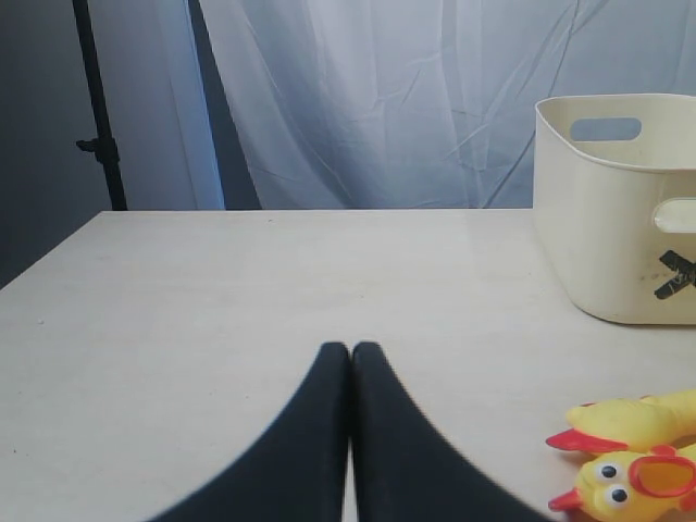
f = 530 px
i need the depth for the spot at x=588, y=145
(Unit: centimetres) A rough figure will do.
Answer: Estimated at 61 cm.
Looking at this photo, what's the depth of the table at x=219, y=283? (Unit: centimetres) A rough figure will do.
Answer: It's roughly 55 cm from the lens.
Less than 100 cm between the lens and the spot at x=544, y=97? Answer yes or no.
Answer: yes
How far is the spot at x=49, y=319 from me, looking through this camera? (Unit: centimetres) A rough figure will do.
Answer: It's about 51 cm away.
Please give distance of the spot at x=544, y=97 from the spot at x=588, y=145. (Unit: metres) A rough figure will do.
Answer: It's about 0.18 m.
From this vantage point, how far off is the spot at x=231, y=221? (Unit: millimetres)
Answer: That's 693 mm.
